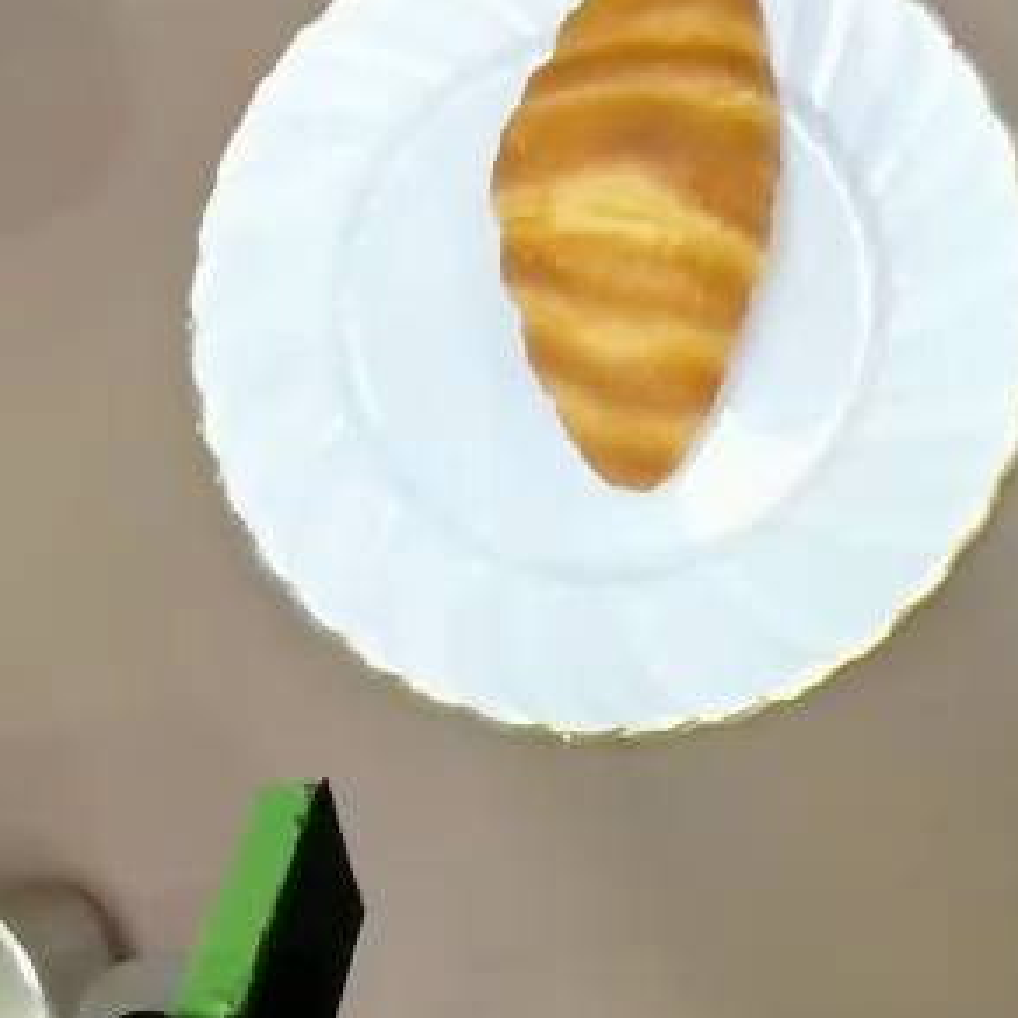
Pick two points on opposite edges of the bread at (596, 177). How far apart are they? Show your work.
Actual size ~ 6.5 cm
Edges: (502, 154), (770, 221)
Size in the image = sqrt((770 - 502)**2 + (221 - 154)**2) = 276 px
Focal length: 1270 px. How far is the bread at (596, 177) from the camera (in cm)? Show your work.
Depth = focal length * actual size / size in the image = 1270 * 6.5 / 276 = 29.9 cm
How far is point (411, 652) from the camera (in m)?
0.32
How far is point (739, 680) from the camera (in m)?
0.30
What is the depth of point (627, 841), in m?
0.32
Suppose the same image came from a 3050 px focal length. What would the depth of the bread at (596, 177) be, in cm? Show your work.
Depth = focal length * actual size / size in the image = 3050 * 6.5 / 276 = 71.8 cm
